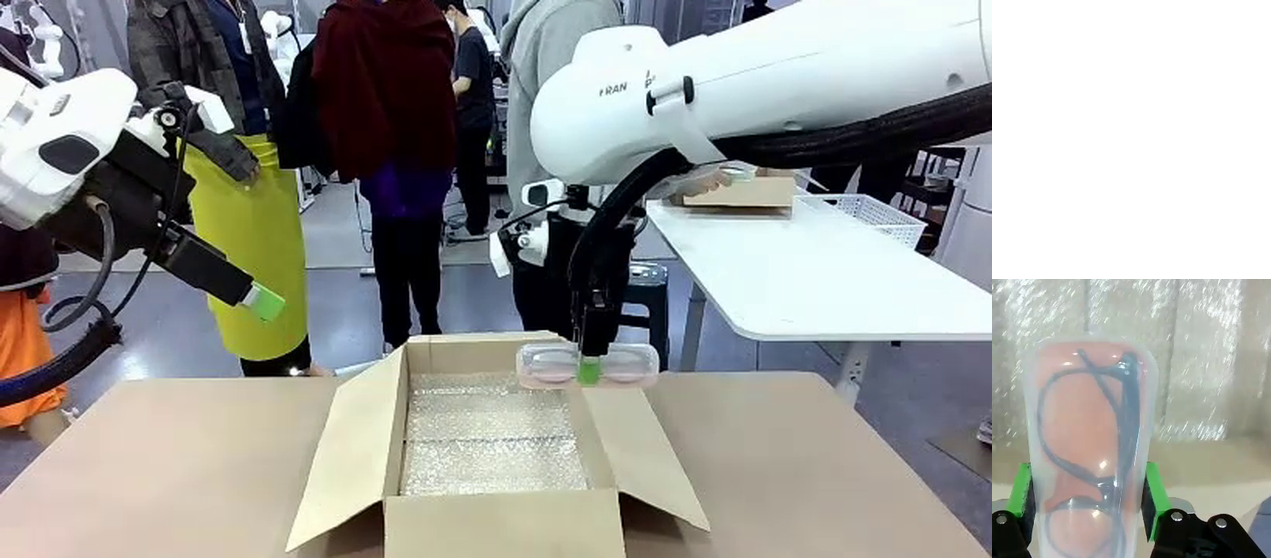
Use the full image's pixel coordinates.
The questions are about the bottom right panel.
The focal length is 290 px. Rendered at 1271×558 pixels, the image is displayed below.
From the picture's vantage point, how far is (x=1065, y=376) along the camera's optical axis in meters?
0.12

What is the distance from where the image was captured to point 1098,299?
26.4 centimetres

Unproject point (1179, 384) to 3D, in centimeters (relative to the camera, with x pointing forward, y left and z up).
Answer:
(29.5, -5.1, 3.5)

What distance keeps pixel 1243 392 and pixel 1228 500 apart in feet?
0.41

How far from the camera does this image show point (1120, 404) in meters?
0.12

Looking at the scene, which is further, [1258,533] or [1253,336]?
[1258,533]

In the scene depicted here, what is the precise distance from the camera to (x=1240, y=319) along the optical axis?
28.3 cm

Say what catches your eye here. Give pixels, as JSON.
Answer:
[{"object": "pink glasses case", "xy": [1089, 448]}]

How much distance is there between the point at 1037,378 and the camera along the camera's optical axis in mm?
114

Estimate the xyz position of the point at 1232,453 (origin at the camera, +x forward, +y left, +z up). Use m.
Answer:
(0.304, -0.113, -0.039)

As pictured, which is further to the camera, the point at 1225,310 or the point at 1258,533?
the point at 1258,533

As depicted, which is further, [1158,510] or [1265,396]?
[1265,396]

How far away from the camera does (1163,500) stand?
0.12 metres

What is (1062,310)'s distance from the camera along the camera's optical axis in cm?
26.5

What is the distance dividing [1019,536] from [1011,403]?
23.4 centimetres

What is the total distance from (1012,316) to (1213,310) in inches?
8.14

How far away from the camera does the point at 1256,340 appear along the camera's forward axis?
29.1cm

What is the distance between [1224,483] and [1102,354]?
0.20 metres
